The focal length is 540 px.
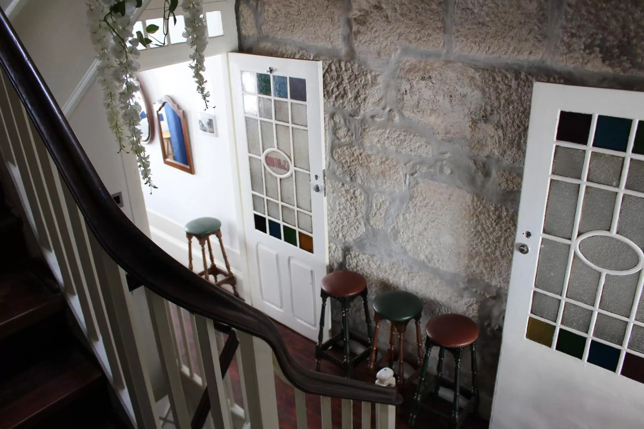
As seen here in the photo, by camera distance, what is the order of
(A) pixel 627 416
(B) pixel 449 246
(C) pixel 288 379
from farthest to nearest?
(B) pixel 449 246 > (A) pixel 627 416 > (C) pixel 288 379

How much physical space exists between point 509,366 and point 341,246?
134 centimetres

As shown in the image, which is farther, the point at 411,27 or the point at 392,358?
the point at 392,358

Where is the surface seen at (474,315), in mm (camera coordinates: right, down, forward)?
(924, 612, 3242)

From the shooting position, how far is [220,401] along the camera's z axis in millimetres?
1220

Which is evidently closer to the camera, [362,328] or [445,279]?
[445,279]

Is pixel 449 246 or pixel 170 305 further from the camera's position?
pixel 170 305

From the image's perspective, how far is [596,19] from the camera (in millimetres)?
2287

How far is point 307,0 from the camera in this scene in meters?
3.28

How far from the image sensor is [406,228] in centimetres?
337

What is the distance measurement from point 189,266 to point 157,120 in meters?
1.41

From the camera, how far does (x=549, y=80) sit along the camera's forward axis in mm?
2508

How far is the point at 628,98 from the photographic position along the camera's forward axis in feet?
7.24

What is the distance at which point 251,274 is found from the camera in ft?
14.6

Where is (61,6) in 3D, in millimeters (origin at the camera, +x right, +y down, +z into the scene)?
(-1020, -814, 2100)

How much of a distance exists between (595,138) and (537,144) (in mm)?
250

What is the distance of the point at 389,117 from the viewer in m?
3.18

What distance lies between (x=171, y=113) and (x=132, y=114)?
3.18 metres

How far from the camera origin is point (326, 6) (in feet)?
10.5

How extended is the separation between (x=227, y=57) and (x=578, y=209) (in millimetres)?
2468

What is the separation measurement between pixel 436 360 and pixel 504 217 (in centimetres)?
118

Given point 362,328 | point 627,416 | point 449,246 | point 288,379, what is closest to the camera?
point 288,379

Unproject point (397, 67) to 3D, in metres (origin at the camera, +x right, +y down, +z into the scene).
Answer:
(0.43, -0.84, 3.04)
